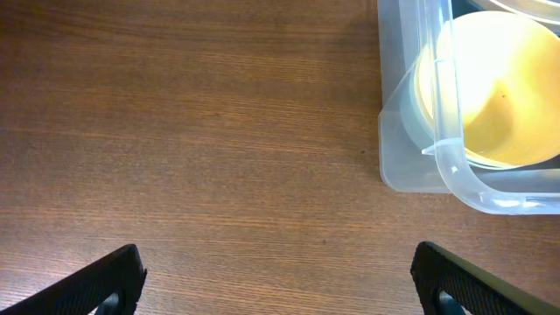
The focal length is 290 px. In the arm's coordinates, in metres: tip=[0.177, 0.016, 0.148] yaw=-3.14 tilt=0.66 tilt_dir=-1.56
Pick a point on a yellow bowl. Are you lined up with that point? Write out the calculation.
Yellow bowl: at (494, 87)
Where the gripper would land, going straight down: (280, 232)
Offset right in the picture: about 0.188 m
Offset up in the picture: about 0.126 m
Picture right, in the arm's axes = (cos(yaw), sin(yaw)) = (cos(-3.14), sin(-3.14)) = (-1.000, -0.002)
Picture up, in the arm's axes = (-sin(yaw), cos(yaw)) = (0.002, -1.000)
Move = offset right * picture right + offset up * picture up = 0.188 * (-1.000, -0.002) + 0.126 * (0.002, -1.000) = (-0.188, -0.126) m
New position = tip + move = (0.177, 0.016) + (-0.188, -0.126) = (-0.011, -0.110) m
Length of the move = sqrt((-0.188)^2 + (-0.126)^2) = 0.226 m
Lined up (within 0.02 m)? 0.226 >= 0.02, so no
